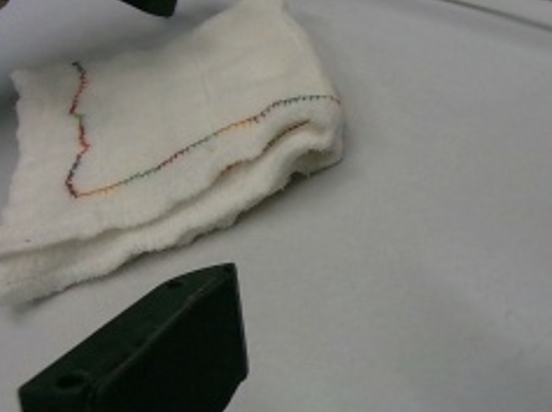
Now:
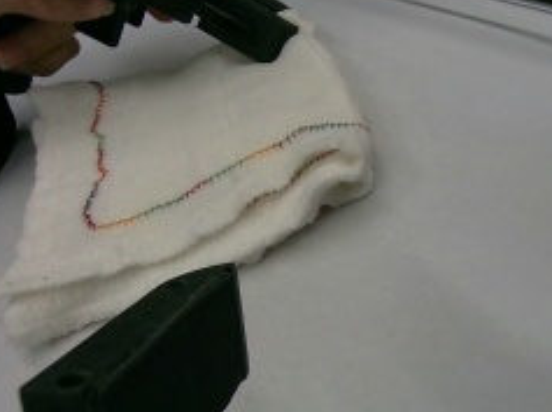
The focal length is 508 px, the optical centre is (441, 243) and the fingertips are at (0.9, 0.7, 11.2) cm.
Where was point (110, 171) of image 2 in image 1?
[92, 144]
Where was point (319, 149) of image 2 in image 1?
[291, 121]
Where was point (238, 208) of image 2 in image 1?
[213, 175]
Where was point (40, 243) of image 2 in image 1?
[24, 210]
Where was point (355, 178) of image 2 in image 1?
[324, 147]
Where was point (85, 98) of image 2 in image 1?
[67, 81]
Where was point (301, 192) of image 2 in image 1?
[273, 160]
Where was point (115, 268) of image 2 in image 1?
[94, 231]
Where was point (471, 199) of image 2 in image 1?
[435, 165]
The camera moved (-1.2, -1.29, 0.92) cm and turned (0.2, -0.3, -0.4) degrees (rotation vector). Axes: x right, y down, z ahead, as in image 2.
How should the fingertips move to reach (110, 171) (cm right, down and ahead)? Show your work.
Match in image 1: (92, 144)
Lens distortion: small
With the camera's turn undone = (92, 144) rotated by (-0.2, 0.3, 0.4) degrees = (97, 144)
Parallax in y = 144 − 171 = -27 px
Pixels from centre = 144 − 243 = -99 px
Depth = (focal length × move down − pixels from centre × move ahead) / parallax = (508 × (-1.29) − (-99) × 0.92) / (-27) = (-655.32 − (-91.08)) / (-27) = -564.24 / (-27) = 20.9 cm
Right of the camera ≈ -13.8 cm
Down from the camera ≈ -3.0 cm
Offset = (right, down, depth) − fingertips = (-13.8, -3.0, 20.9) − (0.9, 0.7, 11.2) = (-14.7, -3.7, 9.7) cm
Between the fingers? no
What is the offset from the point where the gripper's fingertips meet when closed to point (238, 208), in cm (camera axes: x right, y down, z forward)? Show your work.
Match in image 1: (213, 175)
Lens distortion: small
With the camera's turn undone = (213, 175) rotated by (-0.2, 0.3, 0.4) degrees = (217, 175)
Parallax in y = 175 − 208 = -33 px
Pixels from centre = 175 − 243 = -68 px
Depth = (focal length × move down − pixels from centre × move ahead) / parallax = (508 × (-1.29) − (-68) × 0.92) / (-33) = (-655.32 − (-62.56)) / (-33) = -592.76 / (-33) = 18.0 cm
Right of the camera = (x − centre x) × depth / focal length = (238 − 441) × 18.0 / 508 = -7.2 cm
Down from the camera = (y − centre y) × depth / focal length = (208 − 243) × 18.0 / 508 = -1.2 cm
Offset = (right, down, depth) − fingertips = (-7.2, -1.2, 18.0) − (0.9, 0.7, 11.2) = (-8.1, -1.9, 6.8) cm
Between the fingers? no
